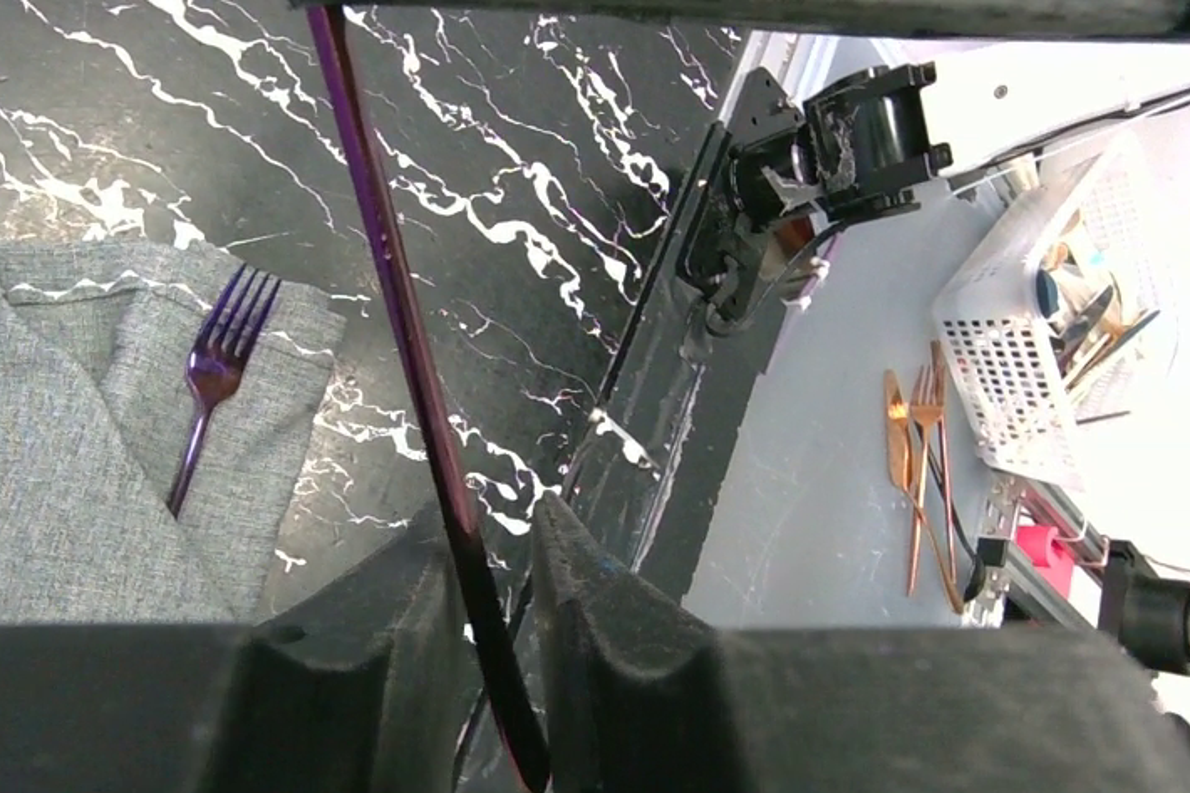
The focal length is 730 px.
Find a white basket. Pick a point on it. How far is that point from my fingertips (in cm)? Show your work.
Where the fingertips would meet: at (496, 496), depth ≈ 14.9 cm
White basket: at (993, 327), depth ≈ 64.1 cm
Ahead = object depth - fingertip depth = 64.1 - 14.9 = 49.2 cm
Right of the fingertips ≈ 43.5 cm
Down from the fingertips ≈ -9.1 cm
Distance = sqrt(ahead^2 + right^2 + down^2) = sqrt(49.2^2 + 43.5^2 + (-9.1)^2) = 66.3 cm
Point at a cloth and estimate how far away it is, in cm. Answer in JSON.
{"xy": [25, 532], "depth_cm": 26.5}
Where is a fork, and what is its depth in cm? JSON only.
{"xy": [232, 327], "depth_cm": 30.9}
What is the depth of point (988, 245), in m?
0.724
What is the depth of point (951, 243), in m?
0.733
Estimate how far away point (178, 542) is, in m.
0.283
